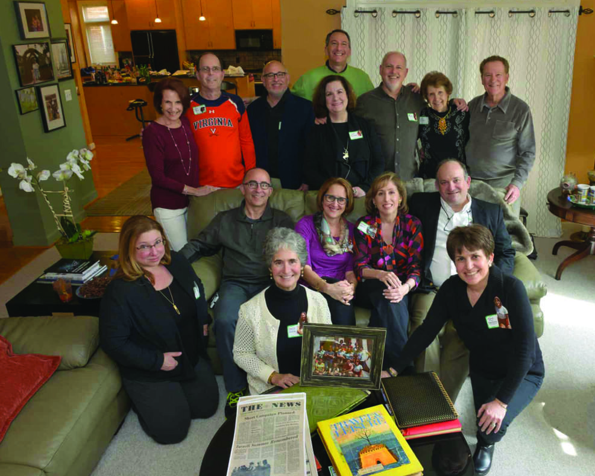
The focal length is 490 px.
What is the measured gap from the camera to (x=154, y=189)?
10.6ft

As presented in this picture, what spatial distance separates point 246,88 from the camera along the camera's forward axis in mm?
8743

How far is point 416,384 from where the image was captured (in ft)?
6.38

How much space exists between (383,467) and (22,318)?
1.92 m

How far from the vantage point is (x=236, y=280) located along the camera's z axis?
2.84 metres

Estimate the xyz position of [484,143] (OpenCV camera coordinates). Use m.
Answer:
(1.33, -0.67, 3.50)

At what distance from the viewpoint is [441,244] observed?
2.74 meters

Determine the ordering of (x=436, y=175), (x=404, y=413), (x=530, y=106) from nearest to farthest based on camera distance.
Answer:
(x=404, y=413)
(x=436, y=175)
(x=530, y=106)

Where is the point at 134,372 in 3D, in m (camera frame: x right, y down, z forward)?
(-0.76, 0.63, 2.30)

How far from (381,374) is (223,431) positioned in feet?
2.41

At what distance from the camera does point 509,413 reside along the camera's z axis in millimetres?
2103

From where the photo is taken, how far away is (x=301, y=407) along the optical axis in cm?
176

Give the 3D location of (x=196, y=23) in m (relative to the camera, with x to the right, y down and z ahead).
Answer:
(-2.12, -4.51, 10.31)

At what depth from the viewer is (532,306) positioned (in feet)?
8.56

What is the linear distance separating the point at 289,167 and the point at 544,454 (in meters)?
2.24

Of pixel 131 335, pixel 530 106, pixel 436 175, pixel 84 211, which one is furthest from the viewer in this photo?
pixel 84 211

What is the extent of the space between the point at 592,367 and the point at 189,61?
999 centimetres

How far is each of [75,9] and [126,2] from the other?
172 centimetres

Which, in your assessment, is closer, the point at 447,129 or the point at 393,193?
the point at 393,193

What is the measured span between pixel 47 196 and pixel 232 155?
7.74 ft

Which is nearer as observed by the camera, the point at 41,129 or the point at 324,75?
the point at 324,75

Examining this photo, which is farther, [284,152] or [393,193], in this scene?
[284,152]

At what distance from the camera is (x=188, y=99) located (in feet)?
10.2
